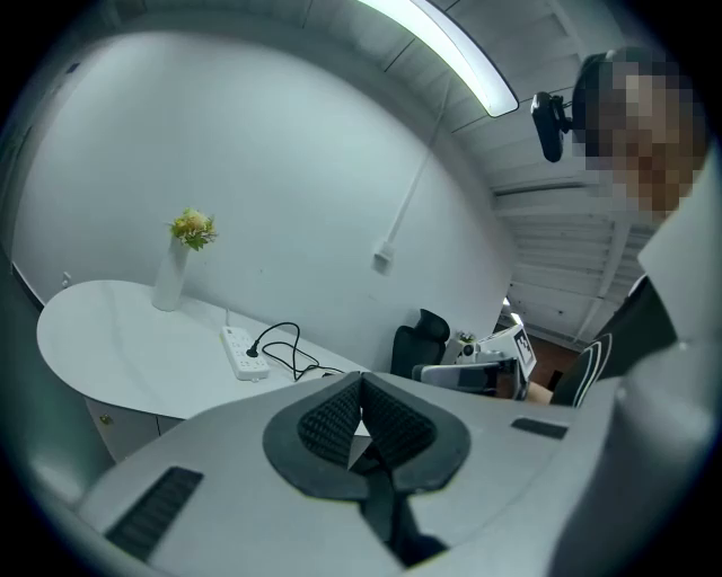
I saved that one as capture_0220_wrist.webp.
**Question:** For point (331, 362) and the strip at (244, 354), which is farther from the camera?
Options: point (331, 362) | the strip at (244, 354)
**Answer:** point (331, 362)

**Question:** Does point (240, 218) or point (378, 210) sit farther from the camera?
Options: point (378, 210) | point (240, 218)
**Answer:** point (378, 210)

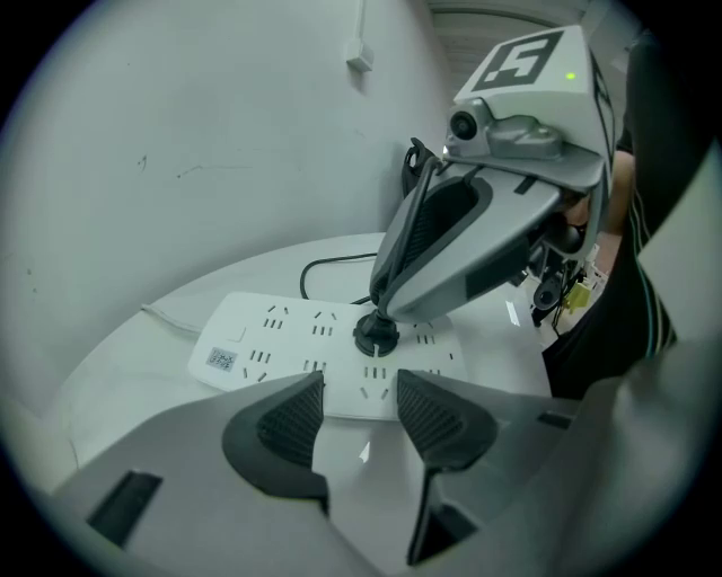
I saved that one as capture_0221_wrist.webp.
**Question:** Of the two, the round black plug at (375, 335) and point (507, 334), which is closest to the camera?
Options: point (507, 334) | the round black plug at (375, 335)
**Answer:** the round black plug at (375, 335)

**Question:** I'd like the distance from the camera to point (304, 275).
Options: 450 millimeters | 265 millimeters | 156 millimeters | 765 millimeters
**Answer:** 265 millimeters

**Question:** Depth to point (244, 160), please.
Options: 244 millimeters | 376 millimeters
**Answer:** 244 millimeters

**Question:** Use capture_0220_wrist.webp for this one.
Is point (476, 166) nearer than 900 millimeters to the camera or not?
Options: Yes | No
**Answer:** No

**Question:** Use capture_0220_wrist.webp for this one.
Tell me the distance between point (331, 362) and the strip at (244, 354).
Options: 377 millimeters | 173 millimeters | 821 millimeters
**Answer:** 377 millimeters

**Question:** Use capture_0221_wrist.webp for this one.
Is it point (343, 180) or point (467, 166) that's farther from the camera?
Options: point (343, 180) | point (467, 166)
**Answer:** point (343, 180)

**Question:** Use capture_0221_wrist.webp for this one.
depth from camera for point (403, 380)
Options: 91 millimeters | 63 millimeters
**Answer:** 91 millimeters

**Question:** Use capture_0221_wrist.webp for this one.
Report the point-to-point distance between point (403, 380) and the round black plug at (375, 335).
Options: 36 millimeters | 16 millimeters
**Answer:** 36 millimeters

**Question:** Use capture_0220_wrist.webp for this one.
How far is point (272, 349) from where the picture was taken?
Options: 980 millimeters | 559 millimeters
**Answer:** 559 millimeters

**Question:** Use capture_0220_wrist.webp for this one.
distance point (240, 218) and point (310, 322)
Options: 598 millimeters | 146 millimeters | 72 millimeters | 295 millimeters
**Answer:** 598 millimeters

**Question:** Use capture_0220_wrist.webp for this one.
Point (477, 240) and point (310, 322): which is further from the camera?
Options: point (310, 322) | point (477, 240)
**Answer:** point (477, 240)

